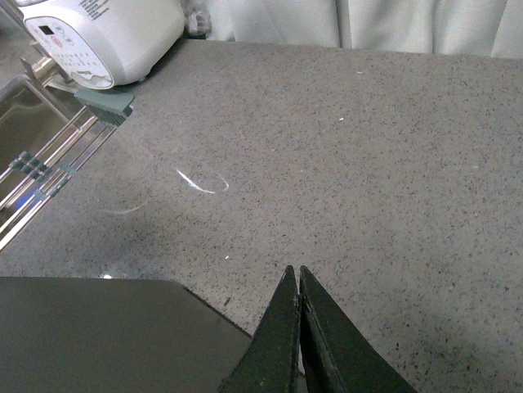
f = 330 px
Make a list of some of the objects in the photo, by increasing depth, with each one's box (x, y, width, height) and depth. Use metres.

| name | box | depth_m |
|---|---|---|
| white curtain | [204, 0, 319, 58] | 0.317 |
| white rice cooker | [15, 0, 169, 89] | 0.476 |

